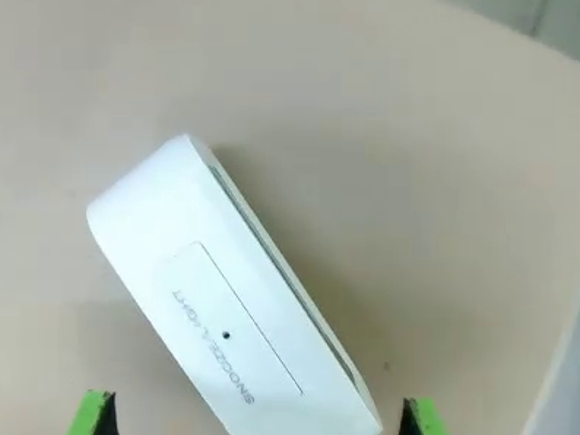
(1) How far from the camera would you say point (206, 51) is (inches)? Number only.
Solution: 9
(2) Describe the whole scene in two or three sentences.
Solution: A white device with rounded edges lies diagonally on a plain, light beige surface, with its labelled side facing the camera. Green and black gripper tips show at the bottom edge of the view, on either side of the device.
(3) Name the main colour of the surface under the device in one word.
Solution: Beige
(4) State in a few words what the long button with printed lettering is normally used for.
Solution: Snoozing an alarm or turning on a light
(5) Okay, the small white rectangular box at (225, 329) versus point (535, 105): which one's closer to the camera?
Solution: small white rectangular box at (225, 329)
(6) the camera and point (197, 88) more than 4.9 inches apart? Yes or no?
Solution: yes
